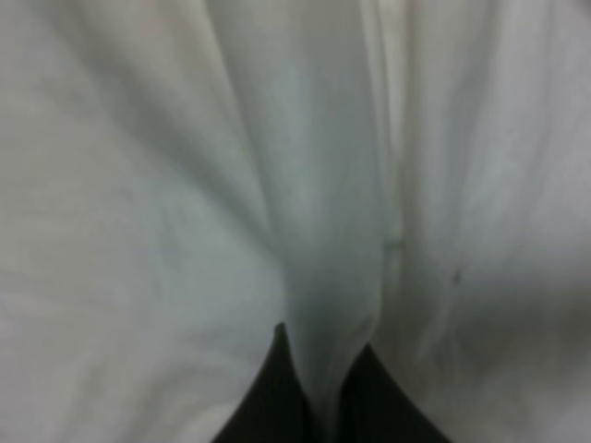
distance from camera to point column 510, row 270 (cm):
13.3
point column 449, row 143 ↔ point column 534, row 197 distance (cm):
2.3
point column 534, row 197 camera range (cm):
12.6
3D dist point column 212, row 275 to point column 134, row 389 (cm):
3.3
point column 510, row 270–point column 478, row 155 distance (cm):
2.9
